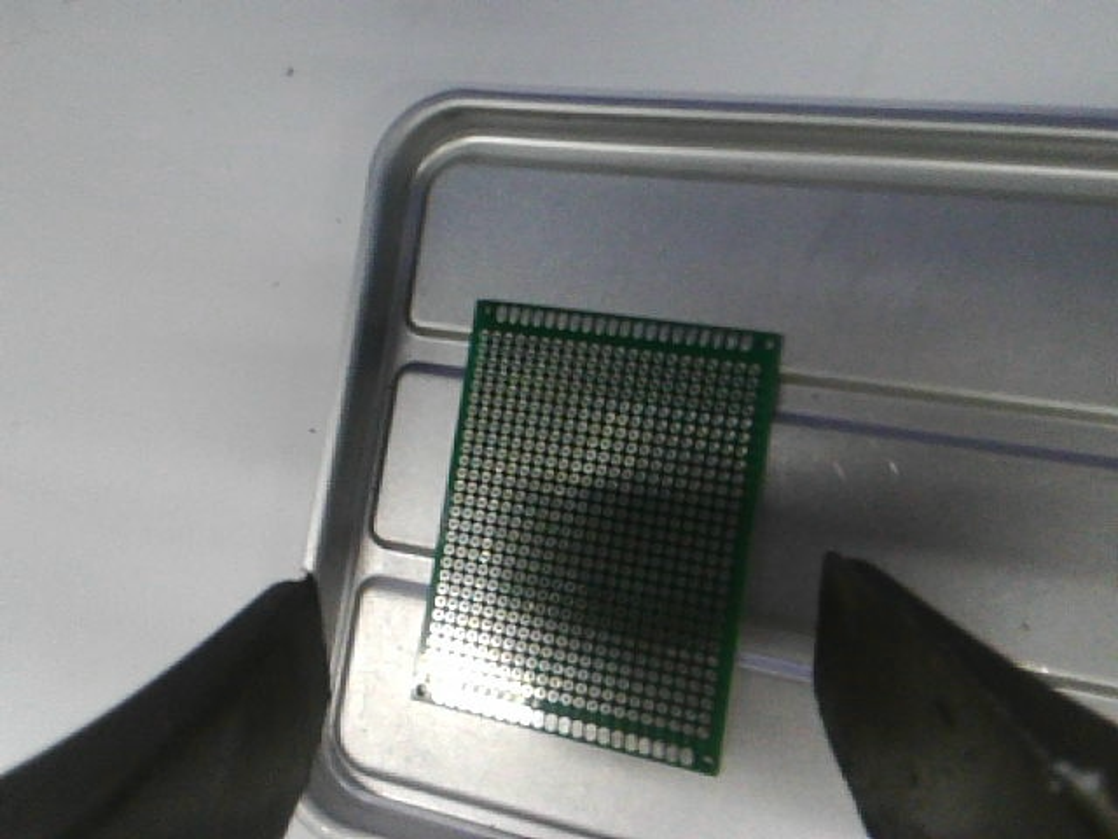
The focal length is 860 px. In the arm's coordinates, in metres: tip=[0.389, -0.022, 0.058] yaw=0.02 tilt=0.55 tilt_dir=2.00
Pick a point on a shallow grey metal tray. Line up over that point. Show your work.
Shallow grey metal tray: at (930, 257)
Where the gripper would land: (634, 602)
Error right in the picture ≈ 0.056 m
Error up in the picture ≈ 0.062 m
Picture right, in the arm's axes = (cos(yaw), sin(yaw)) = (cos(0.02), sin(0.02)) = (1.000, 0.020)
Picture up, in the arm's axes = (-sin(yaw), cos(yaw)) = (-0.020, 1.000)
Move = error right · picture right + error up · picture up = 0.056 · (1.000, 0.020) + 0.062 · (-0.020, 1.000) = (0.055, 0.063) m
Goal = tip + move = (0.389, -0.022) + (0.055, 0.063) = (0.444, 0.041) m
Length of the move = √(0.055² + 0.063²) = 0.084 m
Lined up before moving (within 0.02 m)? 0.084 ≥ 0.02, so no
